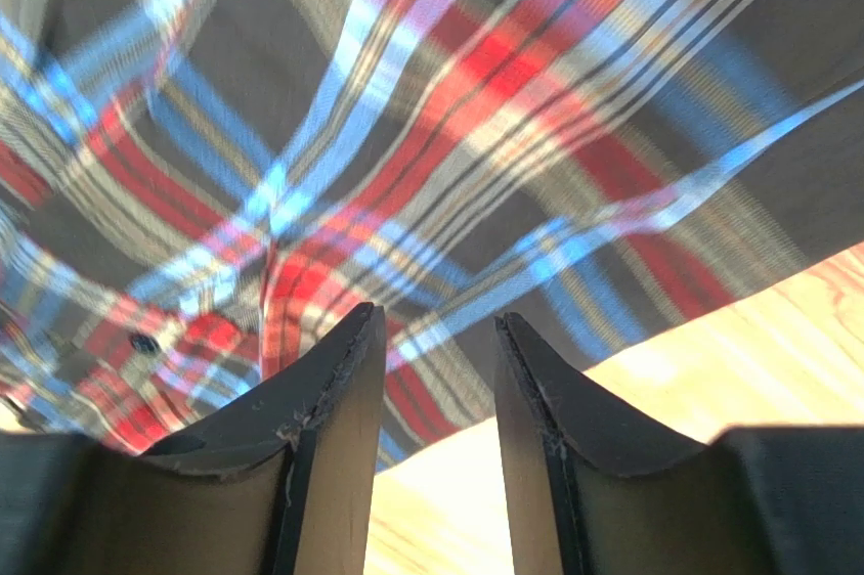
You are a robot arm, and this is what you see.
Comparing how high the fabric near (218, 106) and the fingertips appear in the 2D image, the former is higher.
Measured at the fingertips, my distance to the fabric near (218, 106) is 12.2 cm.
